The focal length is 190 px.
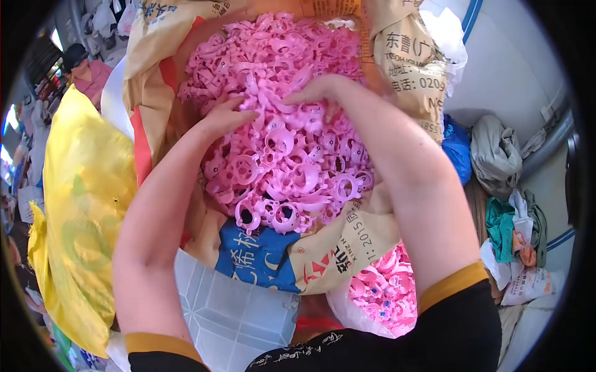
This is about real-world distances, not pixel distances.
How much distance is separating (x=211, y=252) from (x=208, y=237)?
2.3 centimetres

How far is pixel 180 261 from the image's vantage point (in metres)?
0.380

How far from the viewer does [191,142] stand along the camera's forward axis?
0.826ft

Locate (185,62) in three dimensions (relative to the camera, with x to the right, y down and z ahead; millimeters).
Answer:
(-291, -330, 389)

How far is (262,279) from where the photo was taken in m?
0.283

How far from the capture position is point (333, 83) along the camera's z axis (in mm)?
288

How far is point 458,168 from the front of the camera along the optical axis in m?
0.871

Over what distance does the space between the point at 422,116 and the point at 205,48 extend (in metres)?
0.566

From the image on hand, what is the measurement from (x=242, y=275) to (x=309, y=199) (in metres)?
0.224

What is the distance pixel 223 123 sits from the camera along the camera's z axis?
0.984ft

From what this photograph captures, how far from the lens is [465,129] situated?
101.3cm

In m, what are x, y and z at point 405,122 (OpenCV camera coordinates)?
(0.128, -0.067, 0.178)

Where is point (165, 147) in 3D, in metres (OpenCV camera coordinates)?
(-0.239, -0.065, 0.302)

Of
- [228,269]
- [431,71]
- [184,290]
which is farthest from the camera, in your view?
[184,290]

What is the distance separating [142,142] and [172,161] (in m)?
0.086

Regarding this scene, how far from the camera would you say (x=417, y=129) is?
16.7 centimetres

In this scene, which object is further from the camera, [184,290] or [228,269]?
[184,290]

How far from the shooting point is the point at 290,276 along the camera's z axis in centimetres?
31.9

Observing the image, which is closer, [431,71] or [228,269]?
[431,71]

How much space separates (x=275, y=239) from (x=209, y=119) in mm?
253

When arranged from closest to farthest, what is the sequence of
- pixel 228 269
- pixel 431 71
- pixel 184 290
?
pixel 431 71 → pixel 228 269 → pixel 184 290

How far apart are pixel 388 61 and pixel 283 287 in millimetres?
398
